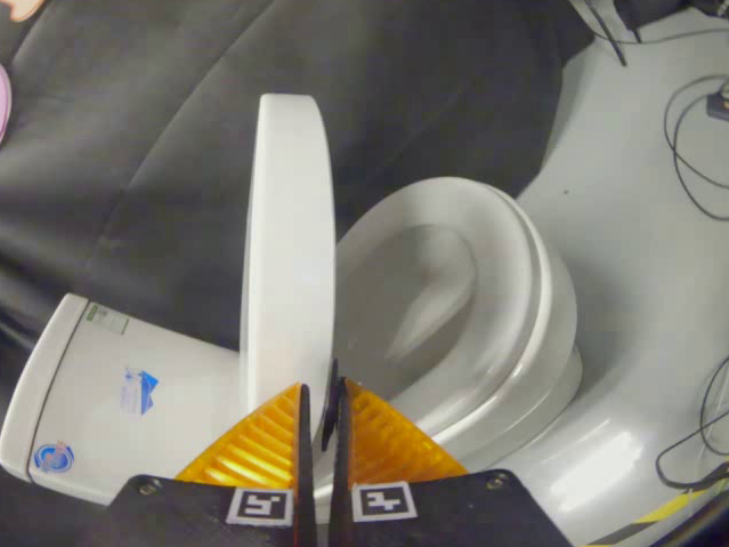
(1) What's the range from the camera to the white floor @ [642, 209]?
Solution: 577 mm
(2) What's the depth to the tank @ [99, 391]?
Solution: 376 mm
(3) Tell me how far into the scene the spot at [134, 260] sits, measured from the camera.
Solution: 725 mm
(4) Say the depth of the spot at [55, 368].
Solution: 346 mm
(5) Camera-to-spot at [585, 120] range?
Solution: 752 mm
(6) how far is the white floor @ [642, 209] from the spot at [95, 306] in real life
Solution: 997 mm
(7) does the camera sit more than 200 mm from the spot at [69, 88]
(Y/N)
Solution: Y
